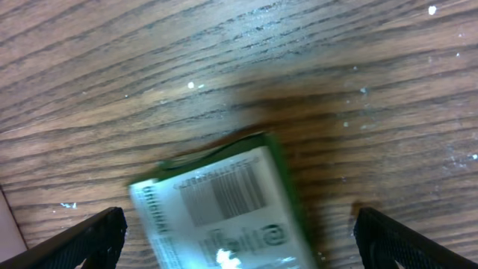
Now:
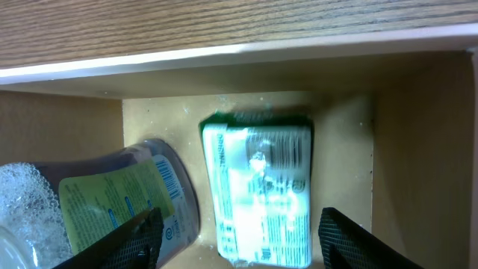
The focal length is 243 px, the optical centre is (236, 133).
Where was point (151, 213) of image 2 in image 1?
on the gripper
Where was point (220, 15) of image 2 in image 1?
out of view
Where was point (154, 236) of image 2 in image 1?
on the gripper
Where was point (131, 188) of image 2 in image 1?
out of view
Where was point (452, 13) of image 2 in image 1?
out of view
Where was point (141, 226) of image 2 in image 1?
on the gripper
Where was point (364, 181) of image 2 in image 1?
out of view
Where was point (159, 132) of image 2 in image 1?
out of view
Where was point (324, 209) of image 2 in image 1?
on the gripper
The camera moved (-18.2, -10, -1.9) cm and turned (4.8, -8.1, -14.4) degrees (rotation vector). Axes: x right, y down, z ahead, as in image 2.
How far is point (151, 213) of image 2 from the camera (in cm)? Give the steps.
Match in image 1: it moves with the camera, so can't triangulate
Estimated depth ≈ 8.8 cm
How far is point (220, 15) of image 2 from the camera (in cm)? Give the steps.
Match in image 1: out of view, so can't triangulate
Estimated depth ≈ 16.6 cm
